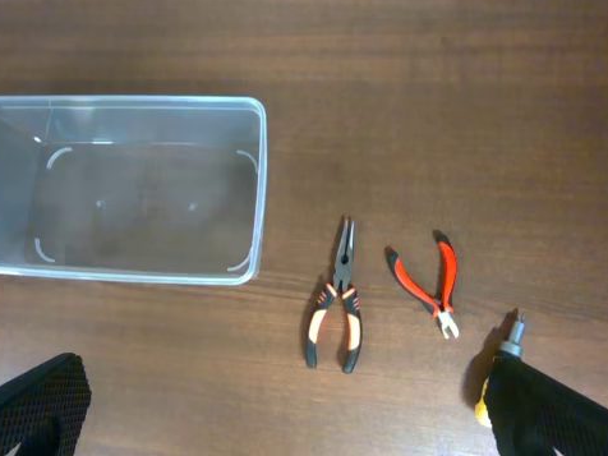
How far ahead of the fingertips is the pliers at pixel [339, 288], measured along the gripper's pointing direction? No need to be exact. In the gripper's forward direction, the gap from the tips to the pliers at pixel [339, 288] measures 32cm.
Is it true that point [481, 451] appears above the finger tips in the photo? No.
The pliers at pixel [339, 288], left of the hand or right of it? To reach the pliers at pixel [339, 288], the hand has to go right.
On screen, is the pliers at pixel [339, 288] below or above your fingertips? In the picture, the pliers at pixel [339, 288] is above the fingertips.
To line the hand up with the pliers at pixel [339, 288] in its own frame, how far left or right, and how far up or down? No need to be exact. In the gripper's frame, pointing the fingers straight at the pliers at pixel [339, 288] calls for a shift of 6cm to the right and 19cm down.
